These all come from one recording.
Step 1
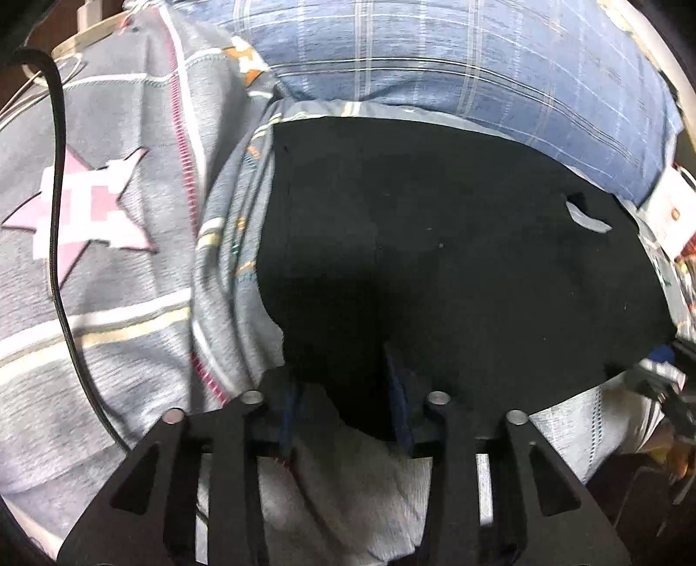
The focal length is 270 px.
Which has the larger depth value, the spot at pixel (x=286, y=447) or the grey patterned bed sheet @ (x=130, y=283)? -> grey patterned bed sheet @ (x=130, y=283)
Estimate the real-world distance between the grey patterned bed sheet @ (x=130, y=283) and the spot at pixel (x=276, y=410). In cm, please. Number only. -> 9.9
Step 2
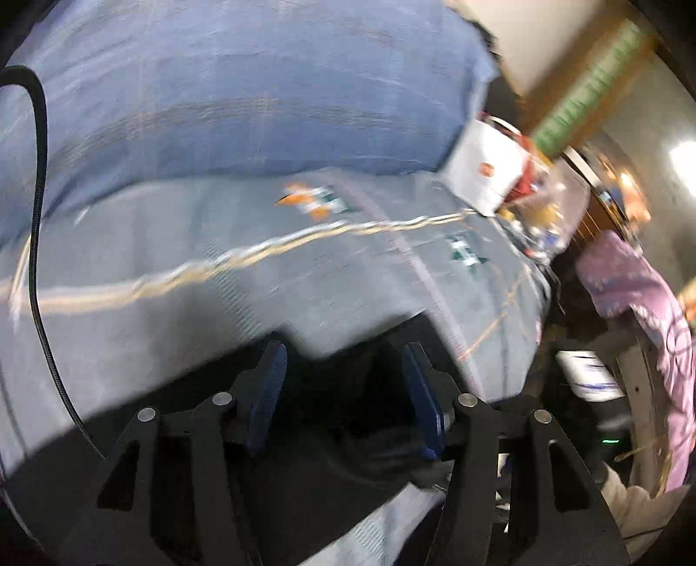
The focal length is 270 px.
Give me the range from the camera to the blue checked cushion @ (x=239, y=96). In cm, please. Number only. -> 24.3
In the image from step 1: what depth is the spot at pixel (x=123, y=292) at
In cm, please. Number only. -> 9.9
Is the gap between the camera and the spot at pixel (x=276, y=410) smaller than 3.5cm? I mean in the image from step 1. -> nope
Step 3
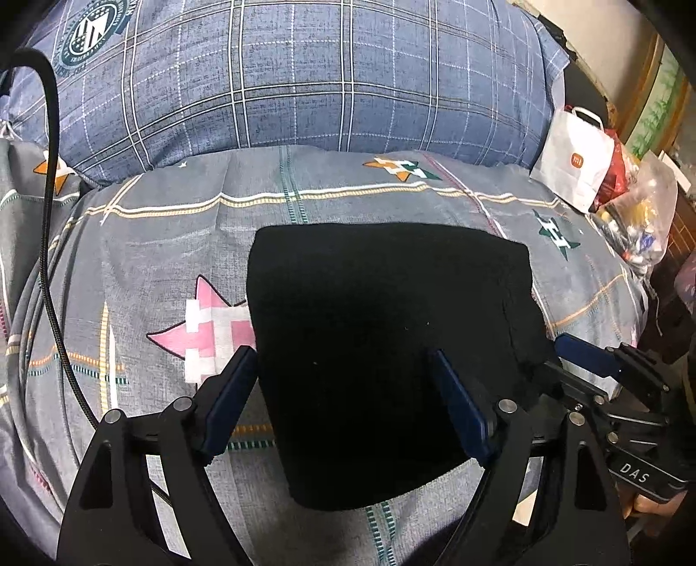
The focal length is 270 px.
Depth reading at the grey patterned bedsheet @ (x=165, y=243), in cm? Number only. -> 19.8
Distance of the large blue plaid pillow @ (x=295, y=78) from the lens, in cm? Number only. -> 28.4
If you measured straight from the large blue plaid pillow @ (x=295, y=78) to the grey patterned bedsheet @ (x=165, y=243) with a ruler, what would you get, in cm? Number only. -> 27.8
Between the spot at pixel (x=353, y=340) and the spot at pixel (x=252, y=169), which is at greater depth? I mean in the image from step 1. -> spot at pixel (x=252, y=169)
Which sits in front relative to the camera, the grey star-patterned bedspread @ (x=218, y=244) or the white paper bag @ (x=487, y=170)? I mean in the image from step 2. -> grey star-patterned bedspread
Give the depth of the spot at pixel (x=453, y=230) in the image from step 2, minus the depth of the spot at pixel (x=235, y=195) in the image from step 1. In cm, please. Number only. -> 29.6
